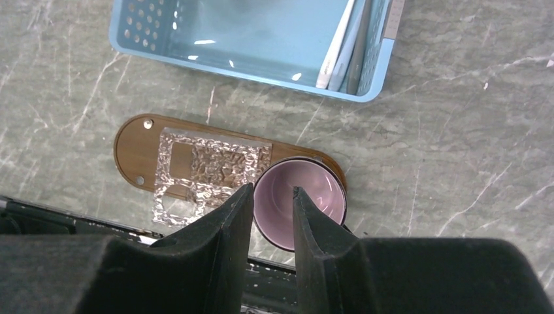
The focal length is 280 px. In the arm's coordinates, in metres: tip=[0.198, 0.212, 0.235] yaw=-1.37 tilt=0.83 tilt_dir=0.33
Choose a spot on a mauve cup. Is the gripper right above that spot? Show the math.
Mauve cup: at (296, 171)
Where the gripper would land: (301, 164)
Error right in the image ≈ -0.006 m
Error up in the image ≈ -0.009 m
Image right, in the arm's axes = (cos(yaw), sin(yaw)) = (cos(-1.37), sin(-1.37)) = (0.199, -0.980)
Image up, in the arm's axes = (-sin(yaw), cos(yaw)) = (0.980, 0.199)
Move = error right · image right + error up · image up = -0.006 · (0.199, -0.980) + (-0.009) · (0.980, 0.199) = (-0.010, 0.004) m
New position = tip + move = (0.198, 0.212) + (-0.010, 0.004) = (0.188, 0.216) m
Length of the move = √((-0.010)² + 0.004²) = 0.011 m
Lined up (within 0.02 m)? 0.011 < 0.02, so yes
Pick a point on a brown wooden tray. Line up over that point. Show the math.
Brown wooden tray: at (137, 139)
Where the gripper would land: (301, 164)
Error right in the image ≈ -0.215 m
Error up in the image ≈ 0.032 m
Image right, in the arm's axes = (cos(yaw), sin(yaw)) = (cos(-1.37), sin(-1.37)) = (0.199, -0.980)
Image up, in the arm's axes = (-sin(yaw), cos(yaw)) = (0.980, 0.199)
Move = error right · image right + error up · image up = -0.215 · (0.199, -0.980) + 0.032 · (0.980, 0.199) = (-0.011, 0.217) m
New position = tip + move = (0.198, 0.212) + (-0.011, 0.217) = (0.187, 0.429) m
Length of the move = √((-0.011)² + 0.217²) = 0.217 m
Lined up already (within 0.02 m)? 0.217 ≥ 0.02, so no
